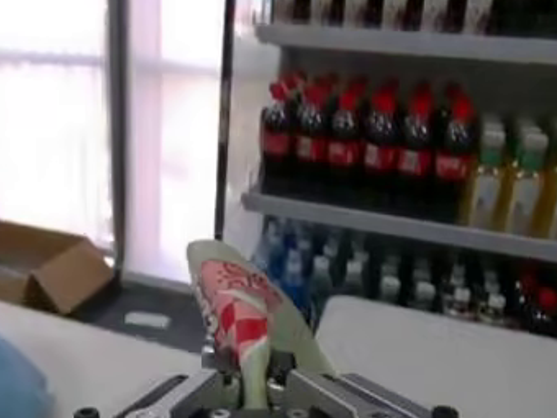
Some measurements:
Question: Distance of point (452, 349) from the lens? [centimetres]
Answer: 57.3 centimetres

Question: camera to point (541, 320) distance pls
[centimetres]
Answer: 113.4 centimetres

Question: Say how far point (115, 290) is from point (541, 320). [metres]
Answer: 1.498 metres

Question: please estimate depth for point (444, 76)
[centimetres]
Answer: 136.3 centimetres

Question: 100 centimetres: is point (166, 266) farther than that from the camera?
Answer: yes

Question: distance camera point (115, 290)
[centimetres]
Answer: 206.9 centimetres

